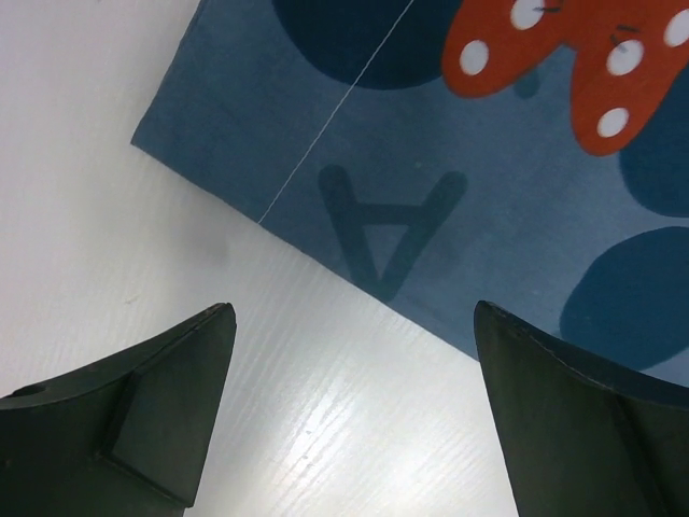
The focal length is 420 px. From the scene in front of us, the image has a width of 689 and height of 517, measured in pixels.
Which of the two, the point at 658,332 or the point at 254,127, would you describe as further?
the point at 658,332

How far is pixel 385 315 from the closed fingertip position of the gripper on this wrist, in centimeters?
3.0

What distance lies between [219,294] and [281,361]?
0.137ft

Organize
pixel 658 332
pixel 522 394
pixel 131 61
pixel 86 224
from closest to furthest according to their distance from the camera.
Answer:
1. pixel 522 394
2. pixel 131 61
3. pixel 86 224
4. pixel 658 332

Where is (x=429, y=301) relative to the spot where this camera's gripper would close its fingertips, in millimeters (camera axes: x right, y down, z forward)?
(31, -2, 23)

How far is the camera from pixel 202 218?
156mm

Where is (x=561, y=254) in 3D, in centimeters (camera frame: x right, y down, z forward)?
(8.3, -0.2, 16.3)

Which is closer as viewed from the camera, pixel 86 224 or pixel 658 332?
pixel 86 224

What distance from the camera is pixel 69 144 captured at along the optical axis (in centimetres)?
14.3

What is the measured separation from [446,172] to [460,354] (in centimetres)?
8.3

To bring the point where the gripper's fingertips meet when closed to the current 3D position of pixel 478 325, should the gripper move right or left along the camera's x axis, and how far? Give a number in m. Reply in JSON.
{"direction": "right", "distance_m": 0.044}

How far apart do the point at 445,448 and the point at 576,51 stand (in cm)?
18.4

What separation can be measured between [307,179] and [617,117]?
0.350ft

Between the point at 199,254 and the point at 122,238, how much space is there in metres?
0.030

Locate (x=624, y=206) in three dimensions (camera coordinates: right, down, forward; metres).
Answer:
(0.102, -0.020, 0.154)

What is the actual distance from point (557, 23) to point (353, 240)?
0.312 ft

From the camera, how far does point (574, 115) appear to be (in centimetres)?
13.9

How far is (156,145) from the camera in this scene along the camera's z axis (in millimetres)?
143

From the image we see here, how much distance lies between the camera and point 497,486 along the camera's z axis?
22.9 cm

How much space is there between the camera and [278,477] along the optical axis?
0.735 ft

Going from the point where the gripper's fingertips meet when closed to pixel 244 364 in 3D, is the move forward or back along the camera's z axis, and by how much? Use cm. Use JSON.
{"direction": "forward", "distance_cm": 3.8}

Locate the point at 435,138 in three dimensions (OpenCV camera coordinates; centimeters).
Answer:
(2.9, -4.1, 14.2)

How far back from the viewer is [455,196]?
0.152 metres

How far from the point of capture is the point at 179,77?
0.133 meters

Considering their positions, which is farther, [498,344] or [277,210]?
[277,210]

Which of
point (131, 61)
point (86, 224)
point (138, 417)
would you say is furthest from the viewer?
point (86, 224)

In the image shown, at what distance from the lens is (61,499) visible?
0.067 meters
